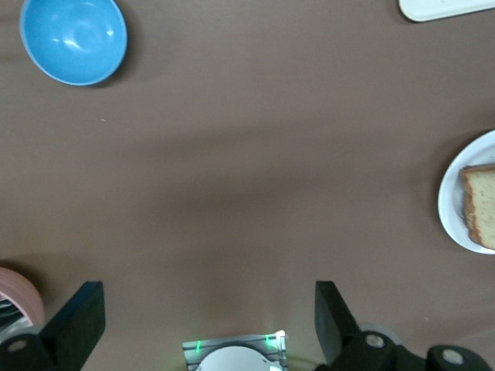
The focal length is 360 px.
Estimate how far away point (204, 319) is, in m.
0.647
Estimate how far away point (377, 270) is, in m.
0.632
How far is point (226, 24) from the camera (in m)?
0.512
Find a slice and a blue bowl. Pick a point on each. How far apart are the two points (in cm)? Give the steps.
Slice: pixel (493, 186), depth ≈ 54.2 cm
Blue bowl: pixel (71, 24), depth ≈ 49.8 cm
Offset across the image ≈ 66.7 cm
Depth offset = 54.2 − 49.8 = 4.4 cm
Distance = √(offset across the image² + depth offset²) = √(66.7² + 4.4²) = 66.8 cm
